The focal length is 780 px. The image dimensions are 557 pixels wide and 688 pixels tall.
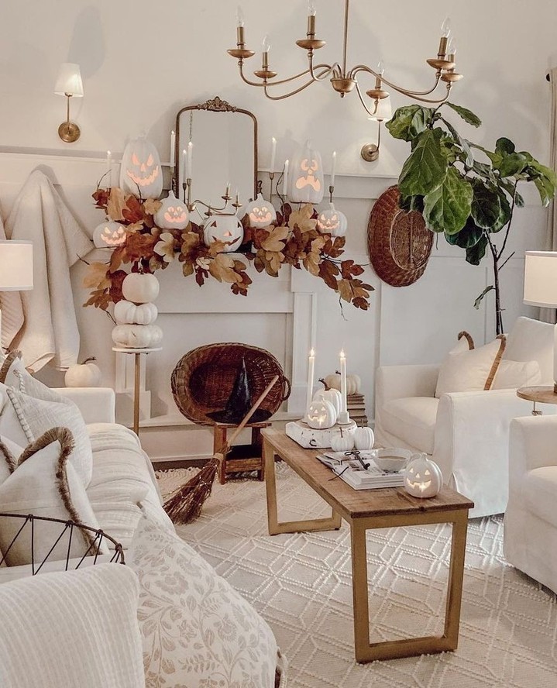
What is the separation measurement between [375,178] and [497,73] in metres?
1.06

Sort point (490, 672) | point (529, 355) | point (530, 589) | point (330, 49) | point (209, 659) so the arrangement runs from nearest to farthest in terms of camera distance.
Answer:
point (209, 659) → point (490, 672) → point (530, 589) → point (529, 355) → point (330, 49)

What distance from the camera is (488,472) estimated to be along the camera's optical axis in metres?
3.51

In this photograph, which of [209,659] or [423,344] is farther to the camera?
[423,344]

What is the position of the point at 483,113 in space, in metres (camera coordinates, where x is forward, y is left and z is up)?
(4.90, -1.29, 1.45)

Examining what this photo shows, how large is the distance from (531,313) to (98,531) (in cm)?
433

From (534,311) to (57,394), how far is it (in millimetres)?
3468

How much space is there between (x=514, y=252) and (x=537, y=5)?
1558mm

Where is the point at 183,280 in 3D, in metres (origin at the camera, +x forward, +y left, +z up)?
(4.48, 0.54, 0.36)

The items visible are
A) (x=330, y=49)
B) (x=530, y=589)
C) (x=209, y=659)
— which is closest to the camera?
(x=209, y=659)

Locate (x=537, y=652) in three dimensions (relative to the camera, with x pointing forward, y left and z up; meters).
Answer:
(2.41, -0.80, -0.96)

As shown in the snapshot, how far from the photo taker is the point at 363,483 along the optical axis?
8.29ft

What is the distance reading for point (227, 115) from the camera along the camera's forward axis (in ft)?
14.6

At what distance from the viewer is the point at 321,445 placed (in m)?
3.01

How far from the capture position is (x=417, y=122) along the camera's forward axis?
413 cm

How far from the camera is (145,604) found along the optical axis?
1286 millimetres

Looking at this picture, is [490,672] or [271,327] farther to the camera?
[271,327]

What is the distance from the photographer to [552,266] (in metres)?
3.23

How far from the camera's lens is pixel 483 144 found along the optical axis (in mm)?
4910

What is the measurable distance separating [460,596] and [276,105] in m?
3.12

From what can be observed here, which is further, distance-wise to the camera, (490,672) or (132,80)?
(132,80)

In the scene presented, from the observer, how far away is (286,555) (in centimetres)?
317

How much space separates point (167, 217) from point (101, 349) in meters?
0.91
